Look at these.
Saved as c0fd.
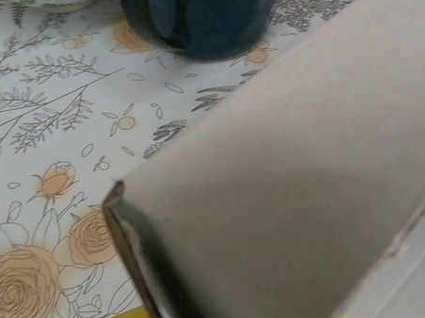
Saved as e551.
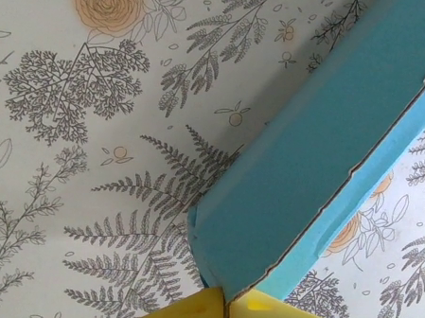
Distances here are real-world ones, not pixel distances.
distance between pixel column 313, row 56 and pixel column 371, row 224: 0.117 metres
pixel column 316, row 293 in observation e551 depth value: 0.238 metres
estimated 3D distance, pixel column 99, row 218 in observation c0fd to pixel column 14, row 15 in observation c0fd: 0.170 metres
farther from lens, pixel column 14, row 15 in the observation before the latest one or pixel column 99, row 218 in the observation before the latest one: pixel column 14, row 15 in the observation before the latest one
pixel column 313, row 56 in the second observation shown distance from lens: 0.237 metres
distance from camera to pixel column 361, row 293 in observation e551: 0.241 metres
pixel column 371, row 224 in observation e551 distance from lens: 0.242 metres
